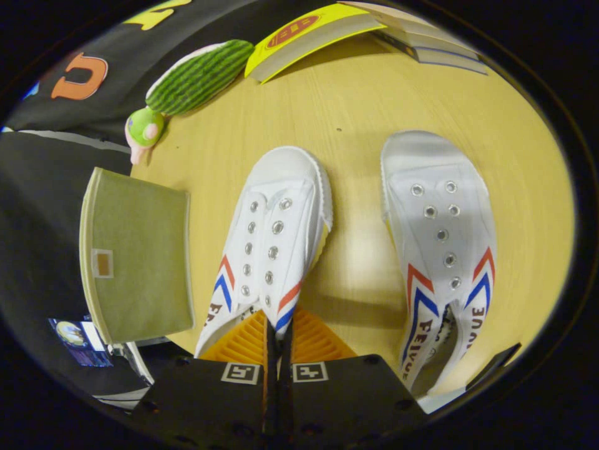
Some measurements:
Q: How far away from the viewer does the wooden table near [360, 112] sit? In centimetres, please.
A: About 19.2 centimetres from the camera.
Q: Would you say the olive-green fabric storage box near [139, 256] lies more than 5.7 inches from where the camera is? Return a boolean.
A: true
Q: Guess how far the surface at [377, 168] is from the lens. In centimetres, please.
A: About 17.8 centimetres.
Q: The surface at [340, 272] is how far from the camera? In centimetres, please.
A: I'd estimate 17.4 centimetres.
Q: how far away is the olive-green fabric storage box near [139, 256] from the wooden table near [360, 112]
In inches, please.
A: ~14.0 inches
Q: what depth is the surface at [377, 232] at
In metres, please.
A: Approximately 0.168 metres.
